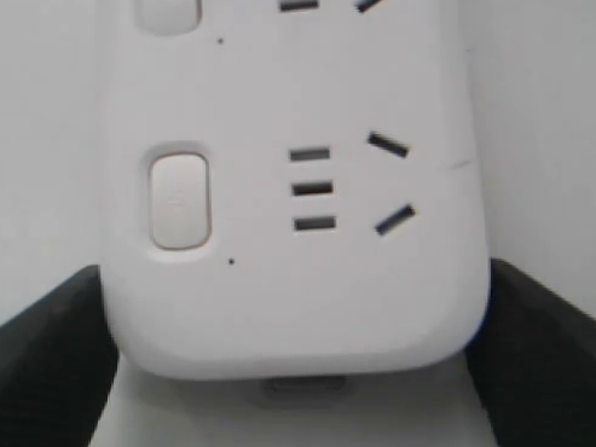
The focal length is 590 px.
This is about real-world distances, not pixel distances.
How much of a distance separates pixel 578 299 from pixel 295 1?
0.086 metres

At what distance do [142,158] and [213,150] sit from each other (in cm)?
1.3

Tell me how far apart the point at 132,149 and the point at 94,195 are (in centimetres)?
4.2

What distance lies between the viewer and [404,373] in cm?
13.3

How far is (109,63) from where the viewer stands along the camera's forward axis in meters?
0.109

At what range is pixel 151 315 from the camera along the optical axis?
104 mm

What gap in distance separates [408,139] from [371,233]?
0.017 metres

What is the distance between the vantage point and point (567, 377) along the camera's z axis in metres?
0.090

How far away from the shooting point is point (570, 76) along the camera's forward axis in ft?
0.440

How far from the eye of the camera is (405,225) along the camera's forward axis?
0.331 ft

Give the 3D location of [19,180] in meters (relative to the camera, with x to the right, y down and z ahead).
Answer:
(-0.068, -0.011, 0.145)

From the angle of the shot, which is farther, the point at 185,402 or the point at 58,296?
the point at 185,402

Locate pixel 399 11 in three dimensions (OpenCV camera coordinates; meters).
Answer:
(0.018, -0.038, 0.104)

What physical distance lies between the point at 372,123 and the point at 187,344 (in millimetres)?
49

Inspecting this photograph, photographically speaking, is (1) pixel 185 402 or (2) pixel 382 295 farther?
(1) pixel 185 402

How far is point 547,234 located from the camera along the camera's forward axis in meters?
0.133

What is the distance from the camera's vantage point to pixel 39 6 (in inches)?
5.81

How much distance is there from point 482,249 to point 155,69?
2.60 inches

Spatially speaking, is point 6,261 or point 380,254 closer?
point 380,254

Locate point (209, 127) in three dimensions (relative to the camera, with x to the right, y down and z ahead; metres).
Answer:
(-0.016, -0.017, 0.105)

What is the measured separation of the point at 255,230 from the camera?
0.337ft
